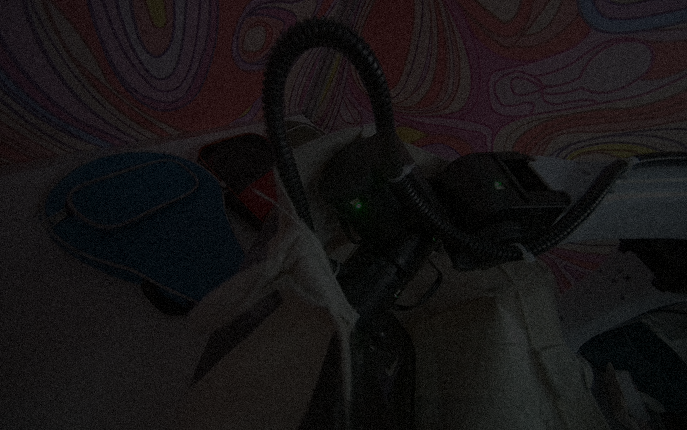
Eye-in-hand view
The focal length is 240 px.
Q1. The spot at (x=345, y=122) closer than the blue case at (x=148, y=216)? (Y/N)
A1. N

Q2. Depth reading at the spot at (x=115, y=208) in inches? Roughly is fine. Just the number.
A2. 13

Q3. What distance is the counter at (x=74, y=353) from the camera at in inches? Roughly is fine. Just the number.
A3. 10

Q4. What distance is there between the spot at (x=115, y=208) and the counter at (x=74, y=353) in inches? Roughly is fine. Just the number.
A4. 6

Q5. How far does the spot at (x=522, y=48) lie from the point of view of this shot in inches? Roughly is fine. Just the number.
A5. 20

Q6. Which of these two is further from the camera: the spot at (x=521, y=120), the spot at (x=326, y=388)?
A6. spot at (x=521, y=120)

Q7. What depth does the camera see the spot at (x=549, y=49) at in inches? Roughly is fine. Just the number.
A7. 20

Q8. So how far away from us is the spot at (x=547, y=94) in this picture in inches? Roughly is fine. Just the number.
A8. 21

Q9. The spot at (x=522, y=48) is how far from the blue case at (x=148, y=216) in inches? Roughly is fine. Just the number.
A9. 30

